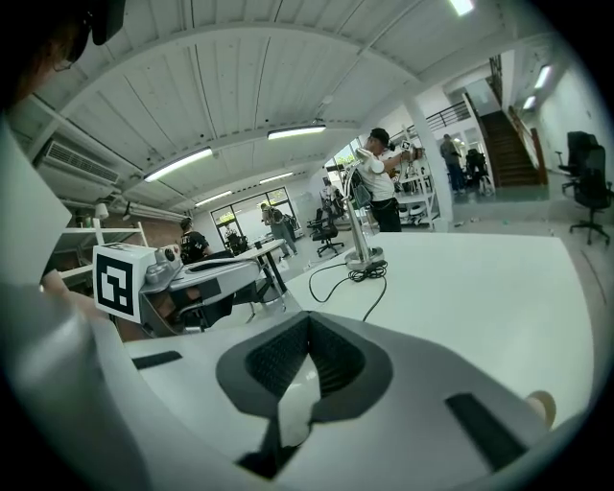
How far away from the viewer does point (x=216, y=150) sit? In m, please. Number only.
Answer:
2.02
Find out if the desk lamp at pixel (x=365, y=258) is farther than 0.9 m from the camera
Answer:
no
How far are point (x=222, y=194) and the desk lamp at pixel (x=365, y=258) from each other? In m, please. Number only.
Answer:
4.77
